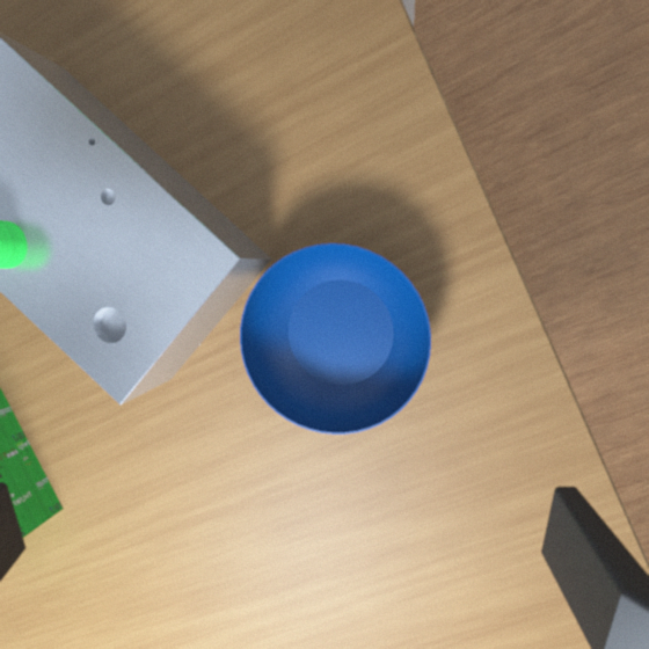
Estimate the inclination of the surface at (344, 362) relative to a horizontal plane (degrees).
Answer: 0
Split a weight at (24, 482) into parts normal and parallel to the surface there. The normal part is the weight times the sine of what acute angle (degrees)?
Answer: 0
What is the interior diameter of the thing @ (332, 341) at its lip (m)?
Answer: 0.11
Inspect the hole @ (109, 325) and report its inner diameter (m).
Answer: 0.02
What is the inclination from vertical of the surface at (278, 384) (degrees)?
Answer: 34
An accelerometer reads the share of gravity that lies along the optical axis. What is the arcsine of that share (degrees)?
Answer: 78
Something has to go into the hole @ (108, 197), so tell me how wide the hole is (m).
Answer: 0.01
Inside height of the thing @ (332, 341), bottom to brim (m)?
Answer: 0.03
